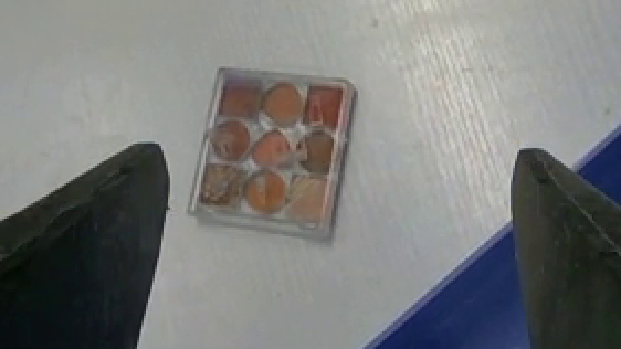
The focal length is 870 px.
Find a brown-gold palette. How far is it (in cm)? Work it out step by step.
Pixel: (277, 129)
Edges: (259, 229), (285, 77)
Size in pixels = sqrt((285 - 259)**2 + (229 - 77)**2) = 154 px
Physical size ~ 7.0 cm
Distance = focal length * physical size / size in pixels = 870 * 7.0 / 154 = 39.5 cm
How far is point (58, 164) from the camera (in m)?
0.421
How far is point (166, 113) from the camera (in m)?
0.417
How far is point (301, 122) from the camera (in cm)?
39.7
